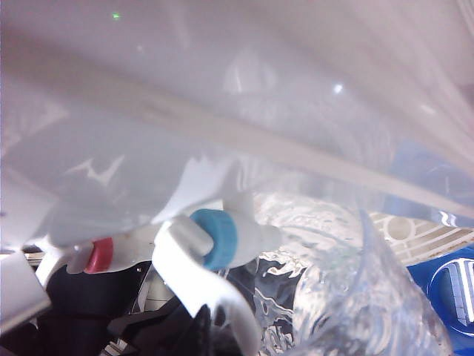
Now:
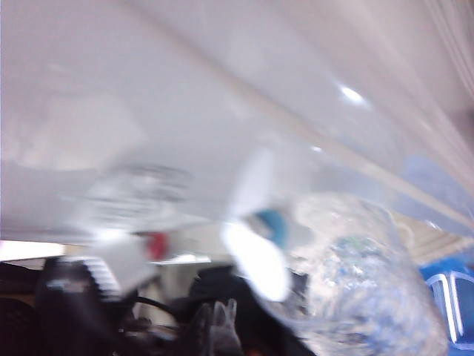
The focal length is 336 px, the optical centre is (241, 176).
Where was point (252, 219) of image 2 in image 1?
[175, 228]
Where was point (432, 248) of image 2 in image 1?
[432, 238]
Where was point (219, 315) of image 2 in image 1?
on the gripper
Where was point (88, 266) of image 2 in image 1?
moved
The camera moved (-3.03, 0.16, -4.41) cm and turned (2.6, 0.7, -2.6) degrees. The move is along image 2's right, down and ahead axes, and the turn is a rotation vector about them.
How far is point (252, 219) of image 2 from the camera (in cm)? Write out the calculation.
Match in image 1: (175, 228)
Lens distortion: small
With the camera's turn undone = (175, 228) rotated by (-2.6, -0.7, 2.6) degrees = (168, 241)
Shift in x = 168 − 252 = -84 px
Pixels from centre = 168 − 241 = -73 px
Depth = (focal length × move right − pixels from centre × move ahead) ÷ shift = (336 × (-3.03) − (-73) × (-4.41)) ÷ (-84) = (-1018.08 − 321.93) ÷ (-84) = -1340.01 ÷ (-84) = 16.0 cm
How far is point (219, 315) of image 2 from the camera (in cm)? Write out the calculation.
Match in image 1: it moves with the camera, so can't triangulate
Depth by eye ≈ 8.7 cm
